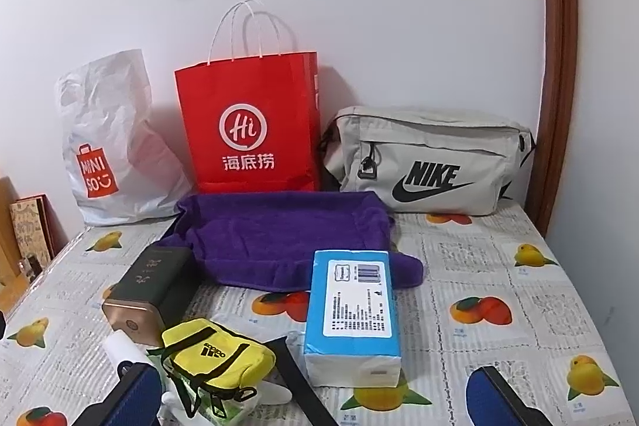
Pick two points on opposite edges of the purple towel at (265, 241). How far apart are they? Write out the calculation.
Actual size ≈ 35.7 cm
Endpoints: (154, 243), (391, 240)
Size in the image = √((391 − 154)² + (243 − 240)²) = 237 px
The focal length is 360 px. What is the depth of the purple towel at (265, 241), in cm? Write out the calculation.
Distance = focal length × actual size ÷ size in the image = 360 × 35.7 ÷ 237 = 54.2 cm
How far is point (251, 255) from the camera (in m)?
0.53
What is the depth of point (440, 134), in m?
0.56
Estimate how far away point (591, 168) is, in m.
0.52
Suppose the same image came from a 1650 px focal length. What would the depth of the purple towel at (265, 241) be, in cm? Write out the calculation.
Distance = focal length × actual size ÷ size in the image = 1650 × 35.7 ÷ 237 = 248.5 cm
